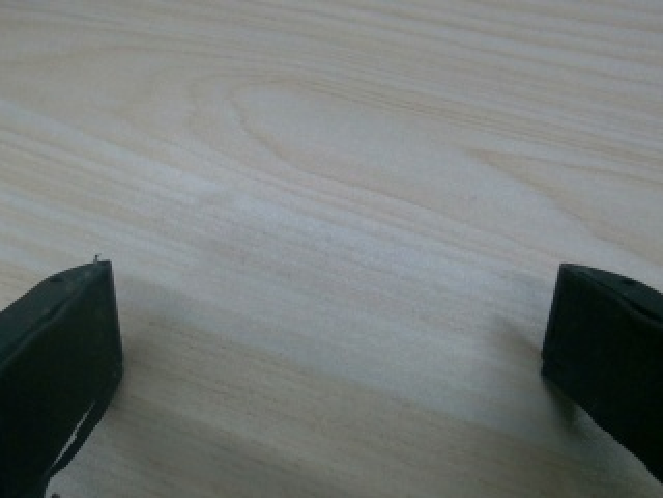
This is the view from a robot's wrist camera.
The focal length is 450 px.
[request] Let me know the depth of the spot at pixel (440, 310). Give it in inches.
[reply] Roughly 4.1 in.
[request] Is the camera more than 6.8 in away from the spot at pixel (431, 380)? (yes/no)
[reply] No.
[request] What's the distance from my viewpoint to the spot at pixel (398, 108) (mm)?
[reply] Roughly 132 mm.
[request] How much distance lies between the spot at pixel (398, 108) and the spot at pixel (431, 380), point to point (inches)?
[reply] Roughly 3.0 in.
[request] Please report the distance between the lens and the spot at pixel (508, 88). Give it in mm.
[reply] Roughly 139 mm.
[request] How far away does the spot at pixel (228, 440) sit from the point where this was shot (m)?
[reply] Roughly 0.088 m.
